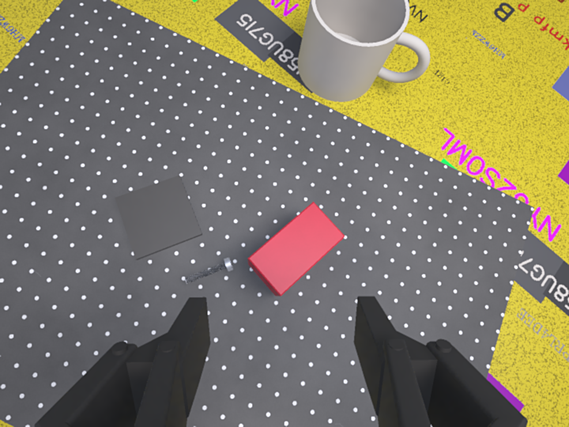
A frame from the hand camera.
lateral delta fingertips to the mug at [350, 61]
Close to 5.9 cm right.
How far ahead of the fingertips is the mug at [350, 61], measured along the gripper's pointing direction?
About 19.4 cm, forward only.
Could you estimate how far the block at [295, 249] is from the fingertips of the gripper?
roughly 11.3 cm
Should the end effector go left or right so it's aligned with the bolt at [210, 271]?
Looks like left.
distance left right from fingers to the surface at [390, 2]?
Probably 9.8 cm right.
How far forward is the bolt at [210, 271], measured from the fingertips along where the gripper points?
Something like 13.4 cm.
